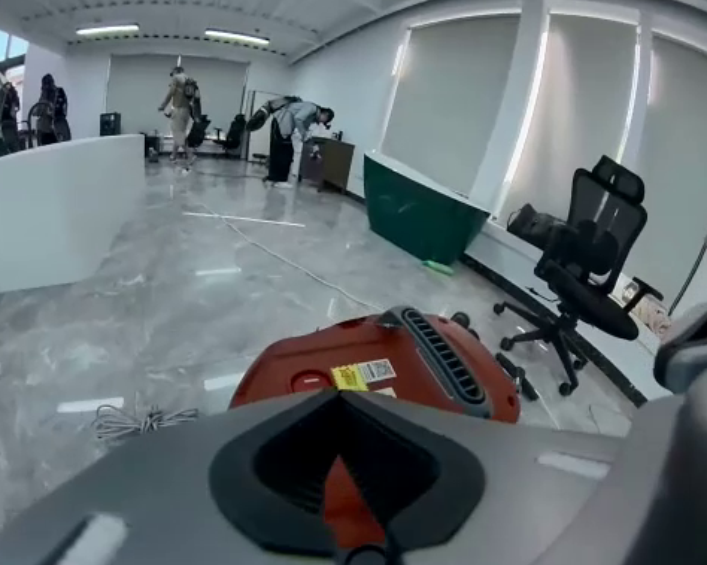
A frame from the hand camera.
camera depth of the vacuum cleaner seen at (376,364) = 19.6 centimeters
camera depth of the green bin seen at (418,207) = 158.4 centimeters
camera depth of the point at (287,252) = 125.8 centimeters
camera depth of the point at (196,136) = 414.9 centimeters
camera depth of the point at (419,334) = 18.8 centimeters
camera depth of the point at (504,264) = 167.4 centimeters
